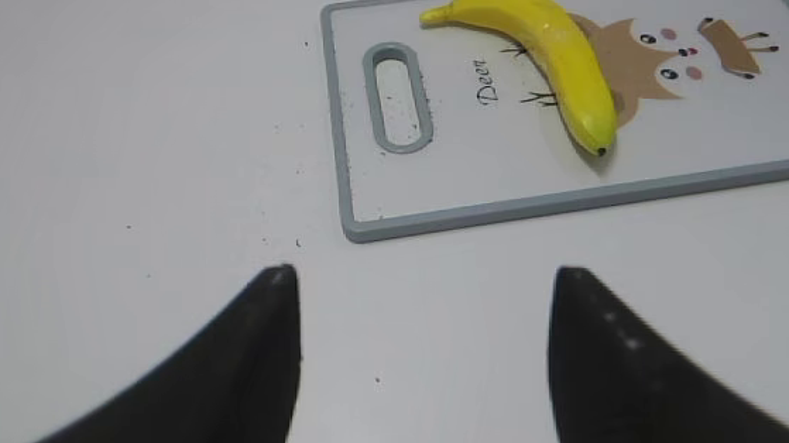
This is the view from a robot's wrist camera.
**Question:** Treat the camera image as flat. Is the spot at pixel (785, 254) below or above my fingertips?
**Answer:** above

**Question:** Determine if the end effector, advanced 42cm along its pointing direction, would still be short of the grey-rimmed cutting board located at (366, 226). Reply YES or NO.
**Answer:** NO

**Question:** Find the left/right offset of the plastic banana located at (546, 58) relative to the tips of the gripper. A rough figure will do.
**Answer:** right: 9cm

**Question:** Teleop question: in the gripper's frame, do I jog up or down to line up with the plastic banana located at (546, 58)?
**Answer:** down

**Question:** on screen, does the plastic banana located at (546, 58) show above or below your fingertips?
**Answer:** above

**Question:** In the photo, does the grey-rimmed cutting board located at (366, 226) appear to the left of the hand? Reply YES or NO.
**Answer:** YES

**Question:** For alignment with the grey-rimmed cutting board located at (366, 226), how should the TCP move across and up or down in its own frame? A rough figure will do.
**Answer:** left: 3cm / down: 13cm

